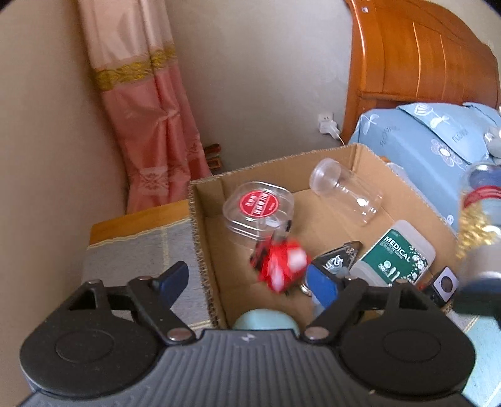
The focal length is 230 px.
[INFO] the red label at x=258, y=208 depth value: 252 millimeters
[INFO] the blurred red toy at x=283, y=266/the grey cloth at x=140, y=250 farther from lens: the grey cloth
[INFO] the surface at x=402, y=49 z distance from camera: 640 millimeters
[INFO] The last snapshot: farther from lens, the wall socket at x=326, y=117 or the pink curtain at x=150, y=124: the wall socket
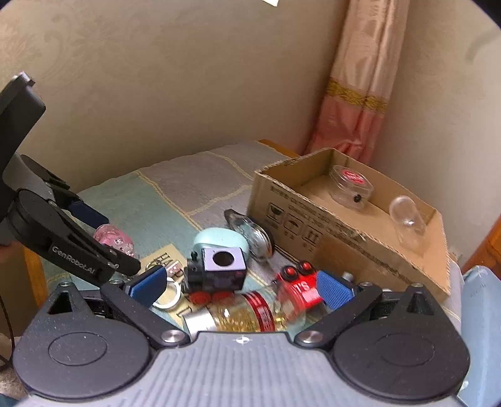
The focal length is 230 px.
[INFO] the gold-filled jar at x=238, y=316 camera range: 156 millimeters
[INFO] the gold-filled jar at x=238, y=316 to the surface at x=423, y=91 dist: 1092 millimeters
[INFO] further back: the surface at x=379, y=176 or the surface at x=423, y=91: the surface at x=423, y=91
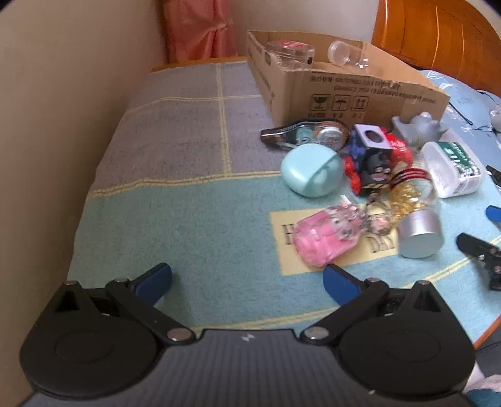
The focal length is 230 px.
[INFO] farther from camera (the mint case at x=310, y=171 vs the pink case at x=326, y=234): the mint case
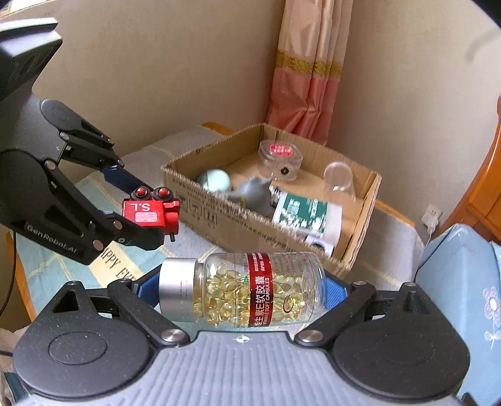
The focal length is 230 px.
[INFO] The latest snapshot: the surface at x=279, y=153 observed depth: 385 millimeters
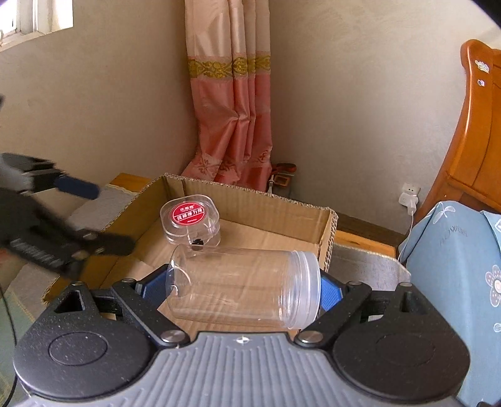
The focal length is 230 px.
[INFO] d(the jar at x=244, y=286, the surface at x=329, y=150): 896 millimeters
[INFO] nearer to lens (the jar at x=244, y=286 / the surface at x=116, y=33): the jar at x=244, y=286
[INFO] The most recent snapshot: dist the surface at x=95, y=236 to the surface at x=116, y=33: 490 millimeters
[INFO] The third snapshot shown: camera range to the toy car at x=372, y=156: 160 millimeters
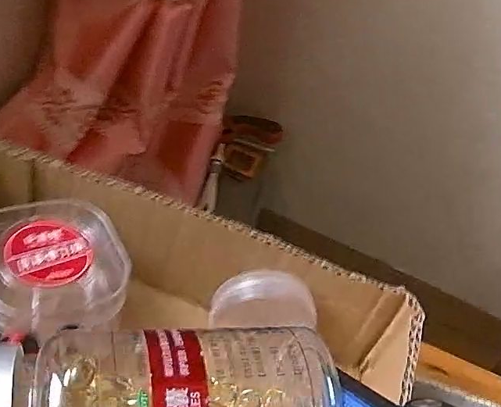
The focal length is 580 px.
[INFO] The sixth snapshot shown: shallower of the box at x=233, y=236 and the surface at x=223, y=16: the box at x=233, y=236
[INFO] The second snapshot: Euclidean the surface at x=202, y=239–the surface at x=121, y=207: 128 millimeters
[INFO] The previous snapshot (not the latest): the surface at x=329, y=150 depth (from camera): 880 millimeters
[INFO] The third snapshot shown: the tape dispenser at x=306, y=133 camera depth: 201 millimeters
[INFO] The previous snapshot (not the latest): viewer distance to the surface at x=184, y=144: 741 millimeters
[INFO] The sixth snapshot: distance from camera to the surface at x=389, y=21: 859 millimeters
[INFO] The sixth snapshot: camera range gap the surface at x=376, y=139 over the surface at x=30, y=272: 729 millimeters
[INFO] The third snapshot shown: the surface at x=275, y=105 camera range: 222 millimeters
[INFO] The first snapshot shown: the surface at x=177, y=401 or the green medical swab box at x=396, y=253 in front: the surface at x=177, y=401
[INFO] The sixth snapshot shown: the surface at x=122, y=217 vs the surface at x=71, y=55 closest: the surface at x=122, y=217
